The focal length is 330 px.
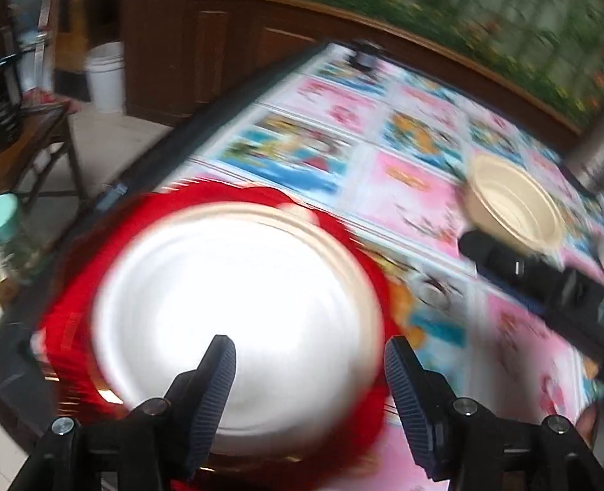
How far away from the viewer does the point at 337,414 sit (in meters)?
0.144

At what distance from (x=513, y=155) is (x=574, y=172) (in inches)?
7.13

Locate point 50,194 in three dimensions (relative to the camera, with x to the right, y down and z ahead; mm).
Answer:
(-998, -208, 1033)

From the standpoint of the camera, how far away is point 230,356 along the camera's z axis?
108 mm

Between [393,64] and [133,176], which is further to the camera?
[393,64]

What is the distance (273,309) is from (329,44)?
27.08 inches

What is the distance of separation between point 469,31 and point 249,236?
142.4 centimetres

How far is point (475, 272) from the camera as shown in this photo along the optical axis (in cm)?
28.9

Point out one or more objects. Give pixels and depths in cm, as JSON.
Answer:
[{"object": "red plate", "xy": [71, 300], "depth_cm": 15.2}]

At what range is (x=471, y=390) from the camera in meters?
0.209

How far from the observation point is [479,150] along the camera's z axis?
18.51 inches

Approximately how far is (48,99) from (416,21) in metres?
2.120

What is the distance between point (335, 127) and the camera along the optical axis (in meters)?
0.399

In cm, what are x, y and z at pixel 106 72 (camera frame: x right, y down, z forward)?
(-105.2, -93.6, 138.7)

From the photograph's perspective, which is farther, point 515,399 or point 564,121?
point 564,121

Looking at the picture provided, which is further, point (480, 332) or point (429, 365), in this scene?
point (480, 332)

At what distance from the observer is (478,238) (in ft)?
0.498

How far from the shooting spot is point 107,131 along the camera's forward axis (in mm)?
1456
